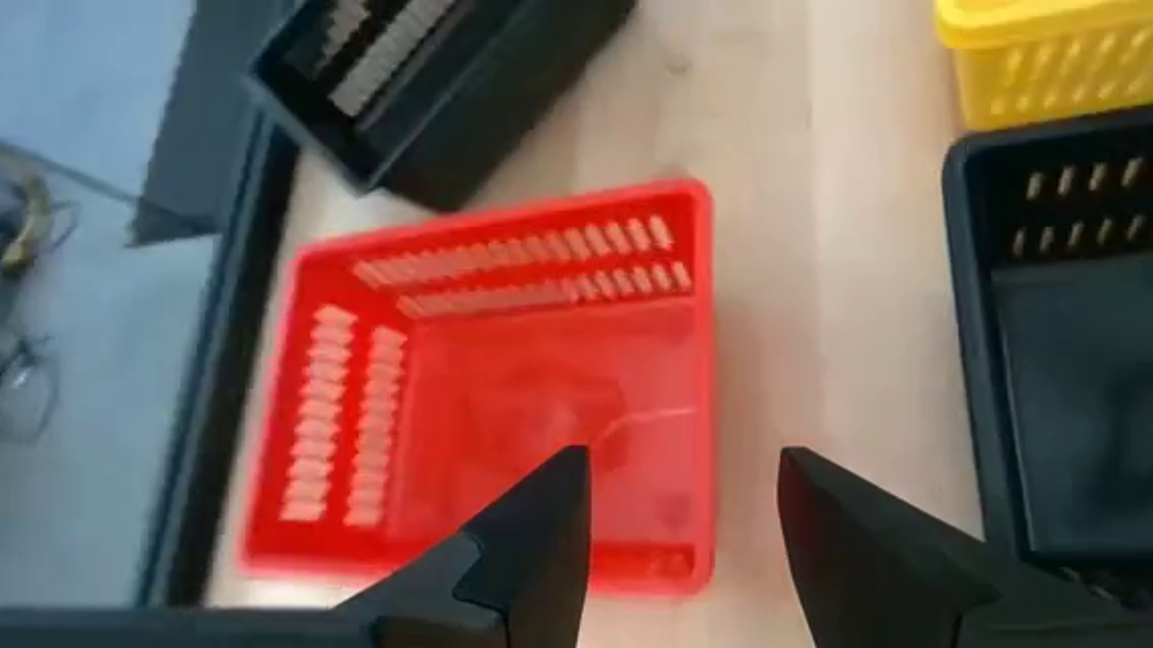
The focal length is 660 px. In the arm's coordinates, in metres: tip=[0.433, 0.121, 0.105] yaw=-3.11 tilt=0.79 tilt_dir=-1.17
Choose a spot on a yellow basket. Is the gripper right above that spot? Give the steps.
Yellow basket: at (1060, 59)
Spot straight below the gripper: (773, 548)
Error right in the picture ≈ 0.092 m
Error up in the picture ≈ 0.116 m
Picture right, in the arm's axes = (cos(yaw), sin(yaw)) = (cos(-3.11), sin(-3.11)) = (-1.000, -0.032)
Picture up, in the arm's axes = (-sin(yaw), cos(yaw)) = (0.032, -1.000)
Move = error right × picture right + error up × picture up = 0.092 × (-1.000, -0.032) + 0.116 × (0.032, -1.000) = (-0.088, -0.119) m
New position = tip + move = (0.433, 0.121) + (-0.088, -0.119) = (0.345, 0.002) m
Distance to move = √((-0.088)² + (-0.119)²) = 0.148 m
Lined up (within 0.02 m)? 0.148 ≥ 0.02, so no
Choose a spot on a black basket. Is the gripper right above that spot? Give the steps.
Black basket: at (1107, 205)
Spot straight below the gripper: (773, 548)
Error right in the picture ≈ 0.097 m
Error up in the picture ≈ 0.078 m
Picture right, in the arm's axes = (cos(yaw), sin(yaw)) = (cos(-3.11), sin(-3.11)) = (-1.000, -0.032)
Picture up, in the arm's axes = (-sin(yaw), cos(yaw)) = (0.032, -1.000)
Move = error right × picture right + error up × picture up = 0.097 × (-1.000, -0.032) + 0.078 × (0.032, -1.000) = (-0.095, -0.081) m
New position = tip + move = (0.433, 0.121) + (-0.095, -0.081) = (0.338, 0.040) m
Distance to move = √((-0.095)² + (-0.081)²) = 0.125 m
Lined up (within 0.02 m)? 0.125 ≥ 0.02, so no
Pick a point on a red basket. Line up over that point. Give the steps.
Red basket: at (499, 333)
Spot straight below the gripper: (773, 548)
Error right in the picture ≈ -0.095 m
Error up in the picture ≈ 0.084 m
Picture right, in the arm's axes = (cos(yaw), sin(yaw)) = (cos(-3.11), sin(-3.11)) = (-1.000, -0.032)
Picture up, in the arm's axes = (-sin(yaw), cos(yaw)) = (0.032, -1.000)
Move = error right × picture right + error up × picture up = -0.095 × (-1.000, -0.032) + 0.084 × (0.032, -1.000) = (0.098, -0.081) m
New position = tip + move = (0.433, 0.121) + (0.098, -0.081) = (0.531, 0.040) m
Distance to move = √(0.098² + (-0.081)²) = 0.127 m
Lined up already (within 0.02 m)? 0.127 ≥ 0.02, so no
